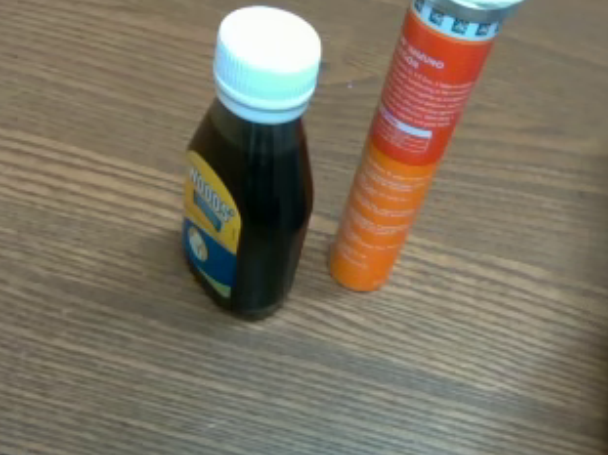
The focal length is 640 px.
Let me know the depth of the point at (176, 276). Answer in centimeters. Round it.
Approx. 26 centimeters.
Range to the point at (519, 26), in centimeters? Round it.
Approx. 45 centimeters.
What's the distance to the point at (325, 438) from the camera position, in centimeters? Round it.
Approx. 22 centimeters.
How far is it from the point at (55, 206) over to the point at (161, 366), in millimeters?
Approx. 90 millimeters.
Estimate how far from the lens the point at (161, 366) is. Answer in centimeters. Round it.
Approx. 23 centimeters.
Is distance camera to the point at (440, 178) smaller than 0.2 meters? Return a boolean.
False
